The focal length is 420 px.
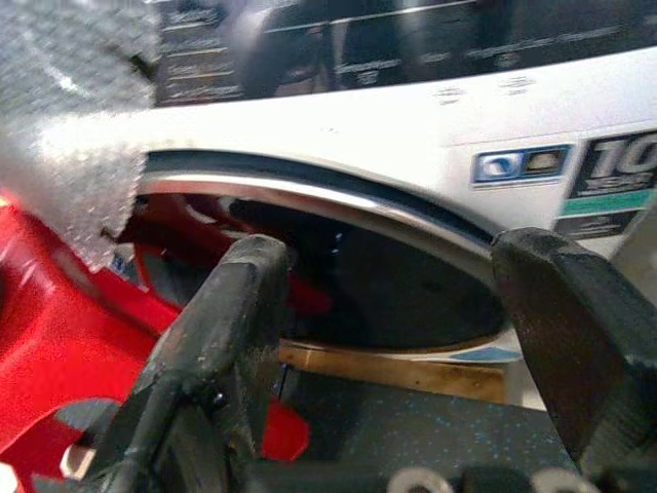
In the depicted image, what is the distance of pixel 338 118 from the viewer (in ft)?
0.69

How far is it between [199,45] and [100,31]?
0.04 m

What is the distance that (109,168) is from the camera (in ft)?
0.81

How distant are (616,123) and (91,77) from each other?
0.25 meters

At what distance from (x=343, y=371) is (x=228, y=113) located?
630mm

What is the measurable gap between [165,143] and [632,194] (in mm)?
271

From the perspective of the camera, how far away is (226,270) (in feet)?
0.25

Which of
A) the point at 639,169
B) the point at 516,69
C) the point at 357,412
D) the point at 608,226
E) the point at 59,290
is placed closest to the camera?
the point at 516,69

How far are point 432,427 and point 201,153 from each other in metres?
0.60

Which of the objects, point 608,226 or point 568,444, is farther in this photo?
point 608,226

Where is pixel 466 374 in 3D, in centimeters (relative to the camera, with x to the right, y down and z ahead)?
(24.4, 23.1, 73.4)

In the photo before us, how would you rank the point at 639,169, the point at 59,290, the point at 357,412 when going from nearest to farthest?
the point at 639,169 → the point at 59,290 → the point at 357,412

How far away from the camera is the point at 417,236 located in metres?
0.26

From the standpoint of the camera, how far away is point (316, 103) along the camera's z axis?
20.3 cm

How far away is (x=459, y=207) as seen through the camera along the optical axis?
0.25 meters

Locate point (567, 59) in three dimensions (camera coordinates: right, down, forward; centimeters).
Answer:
(9.8, -7.6, 17.0)

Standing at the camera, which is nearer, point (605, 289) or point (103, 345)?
point (605, 289)

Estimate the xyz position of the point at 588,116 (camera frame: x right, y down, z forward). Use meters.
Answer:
(0.120, -0.058, 0.190)

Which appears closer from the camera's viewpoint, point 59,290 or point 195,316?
point 195,316

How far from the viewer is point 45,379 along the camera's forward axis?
353 mm

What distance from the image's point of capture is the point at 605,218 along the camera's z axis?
0.807 ft

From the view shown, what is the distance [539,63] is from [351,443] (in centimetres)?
66.9

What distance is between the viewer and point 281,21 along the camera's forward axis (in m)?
0.17
